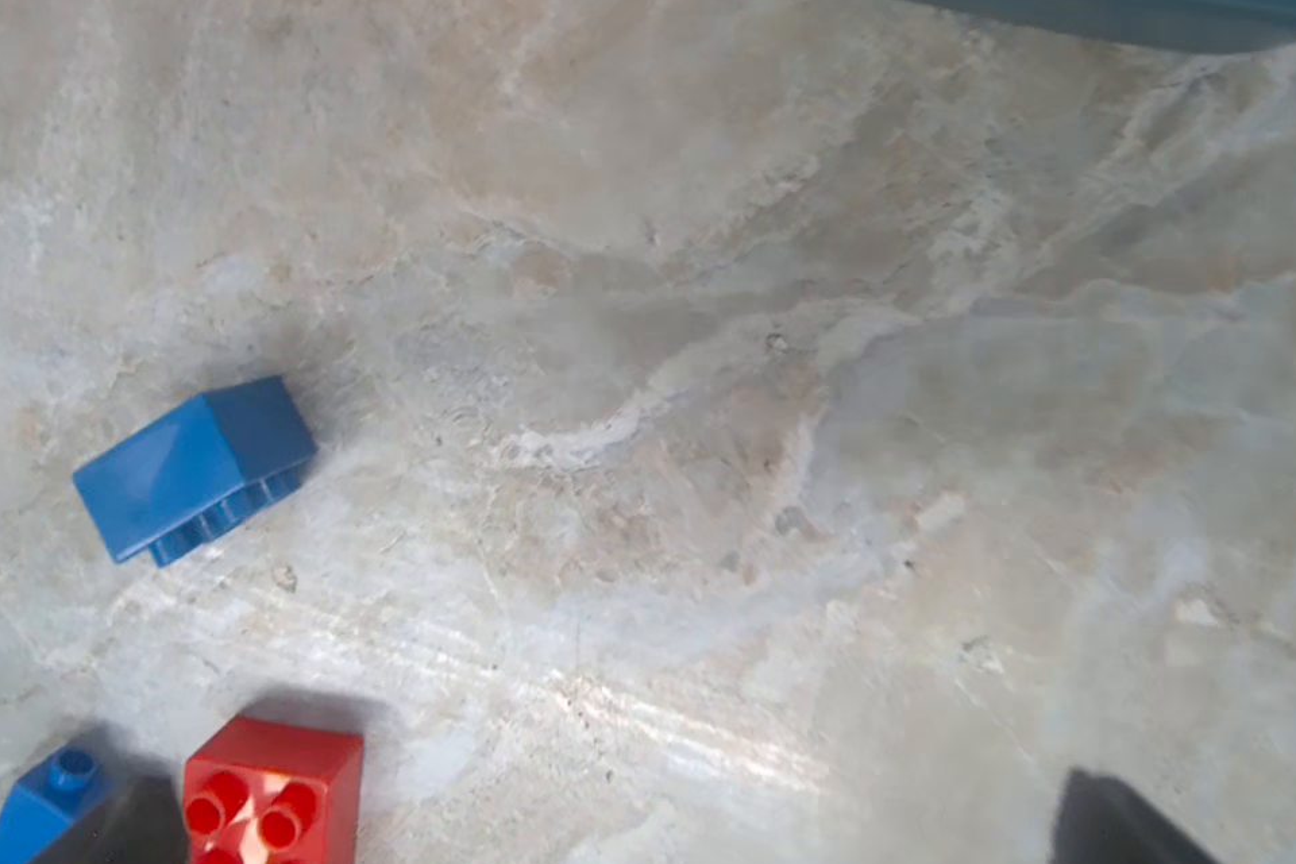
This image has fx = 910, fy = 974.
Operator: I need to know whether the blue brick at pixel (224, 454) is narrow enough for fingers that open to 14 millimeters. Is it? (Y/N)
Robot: N
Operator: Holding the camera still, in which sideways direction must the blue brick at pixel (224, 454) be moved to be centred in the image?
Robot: right
